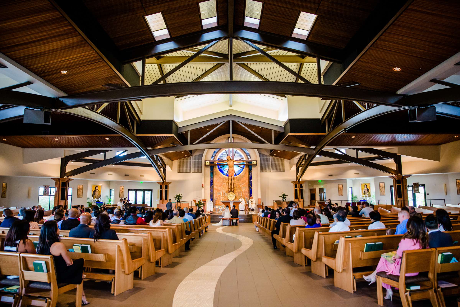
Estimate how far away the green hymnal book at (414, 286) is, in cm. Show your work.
Edge pixels: (406, 287), (420, 286)
Actual size ~ 16.1 cm
Apparent size = sqrt((420 - 406)**2 + (287 - 286)**2) = 14 px
Focal length ~ 290 px
Depth = focal length * actual size / apparent size = 290 * 16.1 / 14 = 333.5 cm
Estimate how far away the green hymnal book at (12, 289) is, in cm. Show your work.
Edge pixels: (3, 288), (19, 289)
Actual size ~ 17.9 cm
Apparent size = sqrt((19 - 3)**2 + (289 - 288)**2) = 16 px
Depth = focal length * actual size / apparent size = 290 * 17.9 / 16 = 324.4 cm
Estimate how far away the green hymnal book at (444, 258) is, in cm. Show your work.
Edge pixels: (438, 257), (453, 257)
Actual size ~ 17.5 cm
Apparent size = 453 - 438 = 15 px
Depth = focal length * actual size / apparent size = 290 * 17.5 / 15 = 338.3 cm
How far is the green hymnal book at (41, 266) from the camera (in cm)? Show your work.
Edge pixels: (33, 266), (46, 266)
Actual size ~ 14.3 cm
Apparent size = 46 - 33 = 13 px
Depth = focal length * actual size / apparent size = 290 * 14.3 / 13 = 319.0 cm
